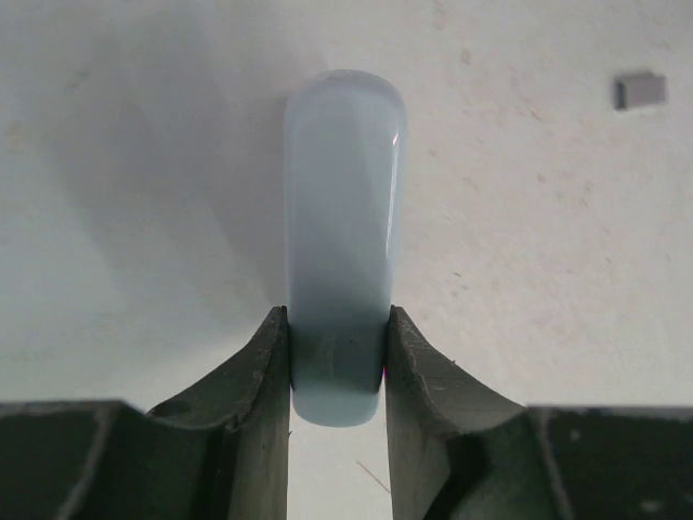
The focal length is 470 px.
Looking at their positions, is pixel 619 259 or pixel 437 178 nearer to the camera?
pixel 437 178

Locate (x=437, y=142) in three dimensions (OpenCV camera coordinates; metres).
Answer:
(0.039, -0.050, 0.196)

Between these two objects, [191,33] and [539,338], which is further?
[539,338]

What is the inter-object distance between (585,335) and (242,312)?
0.536ft

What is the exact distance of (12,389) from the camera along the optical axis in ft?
0.568

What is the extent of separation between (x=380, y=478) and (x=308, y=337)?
11.6 centimetres

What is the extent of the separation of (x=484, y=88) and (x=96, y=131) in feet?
0.508

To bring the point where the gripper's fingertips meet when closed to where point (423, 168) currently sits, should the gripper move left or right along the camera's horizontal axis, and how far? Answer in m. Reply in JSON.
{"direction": "right", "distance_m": 0.034}

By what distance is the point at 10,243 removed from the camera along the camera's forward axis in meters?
0.166

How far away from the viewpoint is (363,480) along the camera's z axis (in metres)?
0.209

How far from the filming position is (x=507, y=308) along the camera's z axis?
0.701ft

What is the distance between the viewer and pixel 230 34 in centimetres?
17.3

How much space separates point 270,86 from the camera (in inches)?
7.04

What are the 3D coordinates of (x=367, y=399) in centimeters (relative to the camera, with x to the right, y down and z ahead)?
(0.6, 4.1, 13.8)

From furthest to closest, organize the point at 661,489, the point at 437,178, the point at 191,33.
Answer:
the point at 437,178 → the point at 191,33 → the point at 661,489

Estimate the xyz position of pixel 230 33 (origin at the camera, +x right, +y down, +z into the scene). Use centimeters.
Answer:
(-4.4, -8.5, 17.3)

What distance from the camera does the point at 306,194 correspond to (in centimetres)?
11.5

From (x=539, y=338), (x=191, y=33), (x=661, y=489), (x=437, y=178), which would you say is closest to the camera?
(x=661, y=489)

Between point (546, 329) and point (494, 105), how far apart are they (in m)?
0.106

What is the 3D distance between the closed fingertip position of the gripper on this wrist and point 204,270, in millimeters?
65

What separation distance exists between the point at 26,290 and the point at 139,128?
7.3cm

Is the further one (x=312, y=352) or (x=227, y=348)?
(x=227, y=348)

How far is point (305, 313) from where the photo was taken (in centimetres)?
12.7

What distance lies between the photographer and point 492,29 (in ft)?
0.640

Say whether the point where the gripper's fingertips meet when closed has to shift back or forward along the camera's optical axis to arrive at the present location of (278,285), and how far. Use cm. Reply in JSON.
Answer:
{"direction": "forward", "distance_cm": 4.0}

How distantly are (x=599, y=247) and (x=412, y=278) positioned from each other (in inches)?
3.73

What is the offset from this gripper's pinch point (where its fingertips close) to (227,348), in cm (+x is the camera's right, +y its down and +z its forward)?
(-4.6, 1.8, 3.9)
